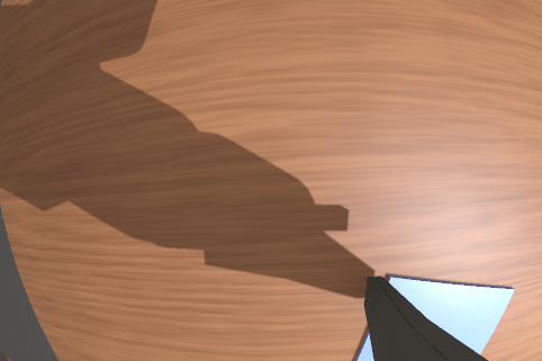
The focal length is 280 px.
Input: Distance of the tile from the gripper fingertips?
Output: approx 0.047 metres
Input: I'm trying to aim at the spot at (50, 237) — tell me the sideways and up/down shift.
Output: Adjust 0.184 metres to the left and 0.018 metres up.
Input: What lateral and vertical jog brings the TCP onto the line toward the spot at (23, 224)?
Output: 0.213 metres to the left and 0.025 metres up, then it's aligned.
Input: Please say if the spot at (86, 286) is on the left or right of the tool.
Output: The answer is left.
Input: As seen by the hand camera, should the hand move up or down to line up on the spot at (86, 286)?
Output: Down, in the camera frame.
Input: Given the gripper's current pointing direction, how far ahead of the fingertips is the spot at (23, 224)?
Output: 0.008 metres ahead.
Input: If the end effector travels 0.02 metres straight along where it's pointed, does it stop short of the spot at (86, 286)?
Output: no
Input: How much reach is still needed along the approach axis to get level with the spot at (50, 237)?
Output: Roughly 0.007 metres.
